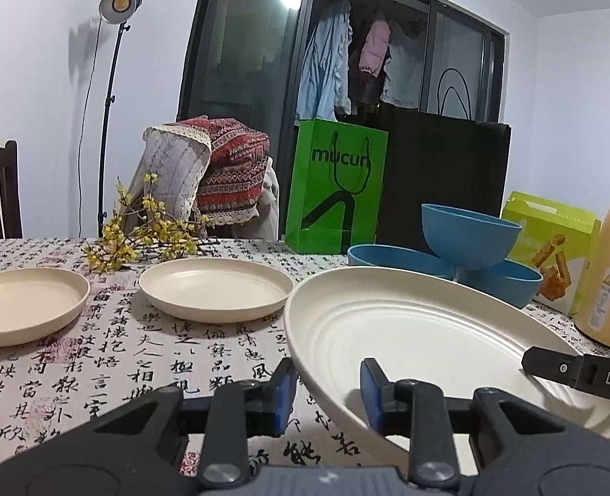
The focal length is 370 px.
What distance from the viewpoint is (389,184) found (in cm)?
75.4

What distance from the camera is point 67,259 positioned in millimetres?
542

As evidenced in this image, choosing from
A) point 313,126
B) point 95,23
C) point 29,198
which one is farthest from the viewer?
point 95,23

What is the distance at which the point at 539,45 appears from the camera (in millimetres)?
2461

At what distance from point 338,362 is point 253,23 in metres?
2.330

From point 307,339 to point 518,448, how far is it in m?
0.121

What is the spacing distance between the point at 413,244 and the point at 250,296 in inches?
16.48

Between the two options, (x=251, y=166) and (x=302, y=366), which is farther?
(x=251, y=166)

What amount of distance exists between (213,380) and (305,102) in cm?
276.0

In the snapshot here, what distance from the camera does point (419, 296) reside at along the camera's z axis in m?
0.242

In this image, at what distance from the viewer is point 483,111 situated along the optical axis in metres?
2.580

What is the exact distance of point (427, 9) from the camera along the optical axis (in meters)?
2.271

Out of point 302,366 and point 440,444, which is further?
point 302,366

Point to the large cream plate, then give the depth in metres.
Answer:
[431,332], 0.217 metres

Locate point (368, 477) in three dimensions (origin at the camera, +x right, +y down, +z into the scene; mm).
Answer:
(11, 40, 54)

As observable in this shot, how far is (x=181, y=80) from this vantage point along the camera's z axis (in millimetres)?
1798

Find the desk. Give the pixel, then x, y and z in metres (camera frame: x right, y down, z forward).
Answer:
(88, 366), at (-0.194, 0.100, 0.270)

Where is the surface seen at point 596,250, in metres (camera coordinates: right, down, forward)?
(0.467, -0.005, 0.454)

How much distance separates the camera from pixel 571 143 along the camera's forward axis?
7.410 feet
